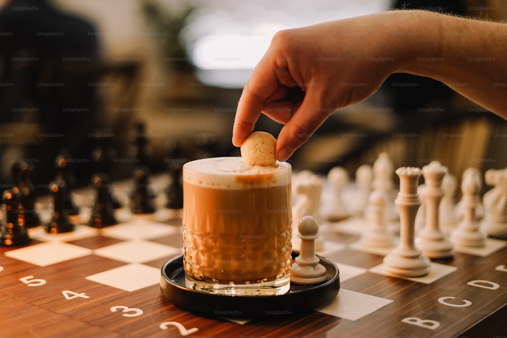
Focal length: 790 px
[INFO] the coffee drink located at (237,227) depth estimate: 59.7 centimetres
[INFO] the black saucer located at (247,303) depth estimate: 58.5 centimetres
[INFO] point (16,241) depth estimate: 76.5 centimetres
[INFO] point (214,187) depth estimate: 59.6 centimetres
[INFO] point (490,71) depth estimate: 66.7 centimetres
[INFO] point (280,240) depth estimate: 61.3 centimetres
